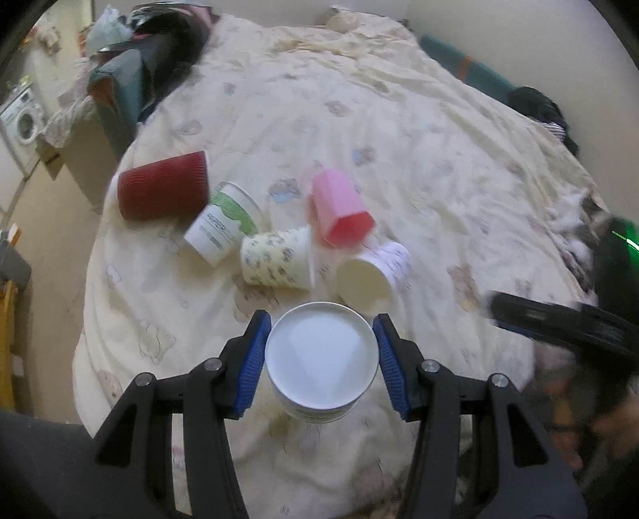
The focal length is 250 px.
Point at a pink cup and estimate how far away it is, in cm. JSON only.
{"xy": [341, 208], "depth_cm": 28.0}
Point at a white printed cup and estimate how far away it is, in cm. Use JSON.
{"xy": [370, 275], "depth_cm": 23.4}
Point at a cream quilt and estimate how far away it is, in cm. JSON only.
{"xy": [400, 119], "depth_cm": 49.0}
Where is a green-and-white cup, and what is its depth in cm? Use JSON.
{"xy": [223, 225], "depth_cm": 24.8}
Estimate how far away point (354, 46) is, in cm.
83.3
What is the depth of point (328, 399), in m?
0.08
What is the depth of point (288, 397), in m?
0.08
